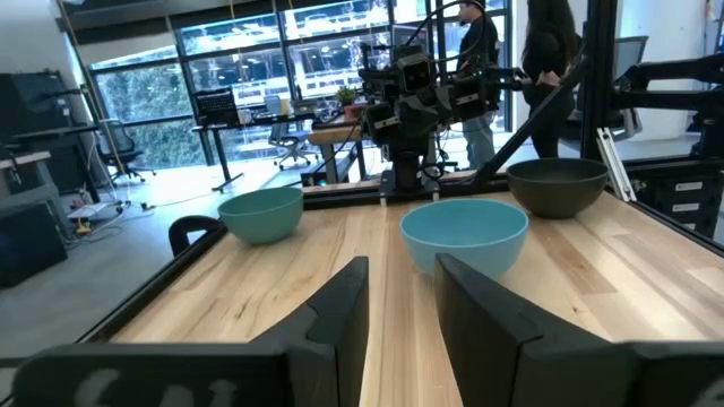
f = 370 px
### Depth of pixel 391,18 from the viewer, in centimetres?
457.1 cm.

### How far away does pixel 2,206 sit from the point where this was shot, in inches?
115.1 in.

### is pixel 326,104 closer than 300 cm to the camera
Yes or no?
No.

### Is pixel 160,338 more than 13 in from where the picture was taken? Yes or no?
Yes.

